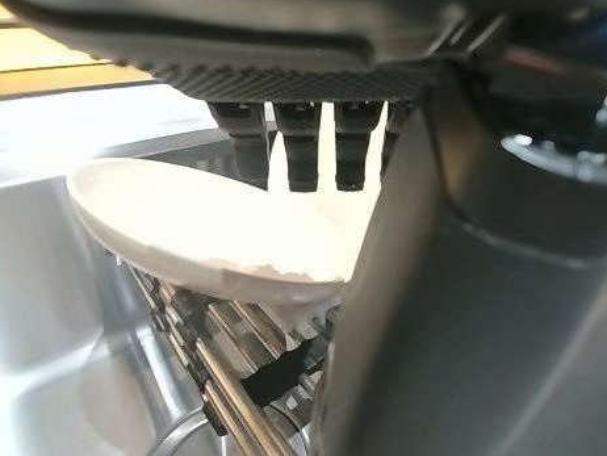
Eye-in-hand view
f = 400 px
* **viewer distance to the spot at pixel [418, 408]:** 6.5 centimeters.
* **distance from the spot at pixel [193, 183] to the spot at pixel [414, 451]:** 30.4 centimeters.
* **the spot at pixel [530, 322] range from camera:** 5.3 centimeters.
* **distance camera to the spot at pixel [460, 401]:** 6.2 centimeters.
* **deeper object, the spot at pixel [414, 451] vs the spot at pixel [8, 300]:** The spot at pixel [8, 300].
